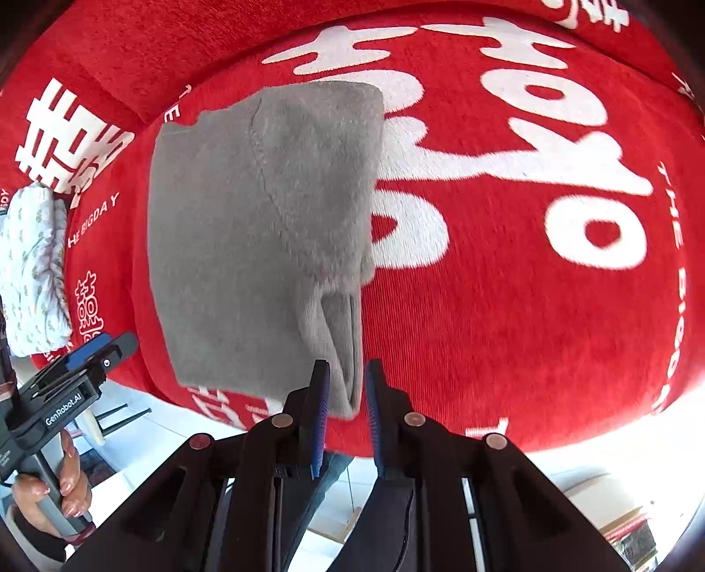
Looking at this photo, what's the depth of the garment at (260,229)? Roughly is fine.
Answer: Somewhere near 181 mm.
From where this photo was taken, how far away is the point at (483,203)? Roughly is fine.
Answer: I'd say 174 mm.
What is the distance between the point at (391,328) and the garment at (260,229), measured point to point? Roughly is fine.
Answer: Somewhere around 122 mm.
what is distance of the point at (538,194) to the camera
Roughly is fine.
Answer: The point at (538,194) sits about 159 mm away.
